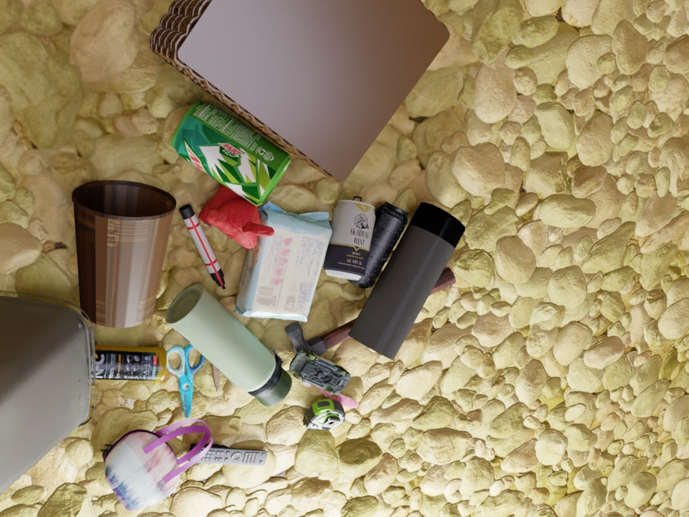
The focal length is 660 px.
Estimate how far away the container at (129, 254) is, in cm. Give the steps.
Edges: (123, 180), (123, 328)
True size across the line of sight: about 19.9 cm
Apparent size = 328 - 180 = 148 px
Distance = focal length * true size / apparent size = 660 * 19.9 / 148 = 88.7 cm
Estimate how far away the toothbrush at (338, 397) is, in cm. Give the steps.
Edges: (305, 381), (355, 408)
True size across the line of sight: about 9.8 cm
Apparent size = sqrt((355 - 305)^2 + (408 - 381)^2) = 57 px
Distance = focal length * true size / apparent size = 660 * 9.8 / 57 = 113.5 cm
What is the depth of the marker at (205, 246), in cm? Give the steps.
Edges: (184, 205), (223, 289)
True size across the line of sight: about 13.7 cm
Apparent size = sqrt((223 - 184)^2 + (289 - 205)^2) = 93 px
Distance = focal length * true size / apparent size = 660 * 13.7 / 93 = 97.2 cm
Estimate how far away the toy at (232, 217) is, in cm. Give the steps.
Edges: (210, 198), (271, 235)
True size across the line of sight: about 9.9 cm
Apparent size = sqrt((271 - 210)^2 + (235 - 198)^2) = 71 px
Distance = focal length * true size / apparent size = 660 * 9.9 / 71 = 92.0 cm
